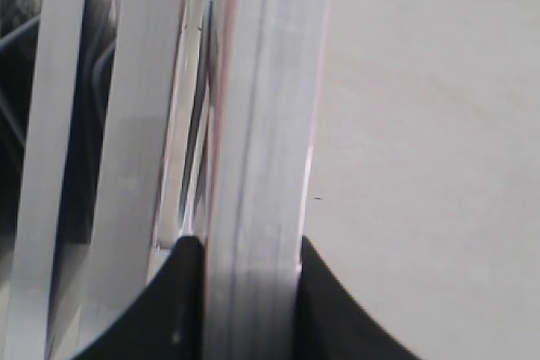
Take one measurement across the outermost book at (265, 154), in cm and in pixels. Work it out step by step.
Real size: about 1.5 cm
Edge pixels: (219, 150), (310, 159)
Size in the image = sqrt((310 - 219)^2 + (159 - 150)^2) = 91 px
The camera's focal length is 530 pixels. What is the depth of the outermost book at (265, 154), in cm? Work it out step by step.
Distance from the camera = focal length * real size / size in the image = 530 * 1.5 / 91 = 8.7 cm
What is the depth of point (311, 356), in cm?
7.2
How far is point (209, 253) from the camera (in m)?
0.086
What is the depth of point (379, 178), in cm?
37.7
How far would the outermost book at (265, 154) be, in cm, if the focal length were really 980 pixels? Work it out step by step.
Distance from the camera = focal length * real size / size in the image = 980 * 1.5 / 91 = 16.2 cm
